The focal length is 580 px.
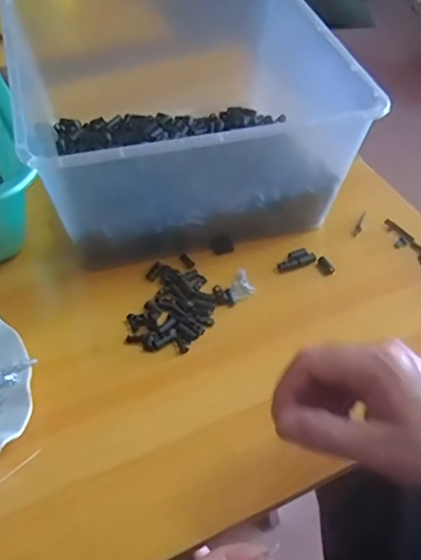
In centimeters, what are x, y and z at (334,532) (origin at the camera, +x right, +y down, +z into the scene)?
(12.4, 25.4, 56.4)

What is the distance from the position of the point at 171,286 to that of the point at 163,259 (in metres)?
0.04

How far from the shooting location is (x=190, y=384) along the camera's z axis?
0.47 m

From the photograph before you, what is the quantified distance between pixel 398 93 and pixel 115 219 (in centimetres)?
163.5

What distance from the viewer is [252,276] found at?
533 millimetres

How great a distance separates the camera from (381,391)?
32.3 cm

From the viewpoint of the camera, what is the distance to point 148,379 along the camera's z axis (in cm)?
46.9

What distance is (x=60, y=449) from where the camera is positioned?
0.43 metres

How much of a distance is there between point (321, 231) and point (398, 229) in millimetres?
76

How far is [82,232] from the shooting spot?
49.8cm

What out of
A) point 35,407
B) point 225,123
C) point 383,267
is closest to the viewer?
point 35,407

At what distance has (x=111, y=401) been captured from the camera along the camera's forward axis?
1.503 ft

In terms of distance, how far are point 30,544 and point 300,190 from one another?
0.36 meters

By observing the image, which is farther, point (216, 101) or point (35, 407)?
point (216, 101)

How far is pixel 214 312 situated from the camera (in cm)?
50.6

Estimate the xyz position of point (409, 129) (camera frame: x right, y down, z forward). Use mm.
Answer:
(651, -492, 1907)

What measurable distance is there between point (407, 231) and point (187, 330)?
0.812 ft

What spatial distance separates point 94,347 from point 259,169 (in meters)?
0.20

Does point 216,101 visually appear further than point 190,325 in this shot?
Yes

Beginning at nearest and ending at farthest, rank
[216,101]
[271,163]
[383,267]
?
1. [271,163]
2. [383,267]
3. [216,101]

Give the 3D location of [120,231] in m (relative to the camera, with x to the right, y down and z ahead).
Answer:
(-0.078, -0.042, 0.511)

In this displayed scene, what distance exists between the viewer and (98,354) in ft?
1.58

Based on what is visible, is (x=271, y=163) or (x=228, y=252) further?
(x=228, y=252)
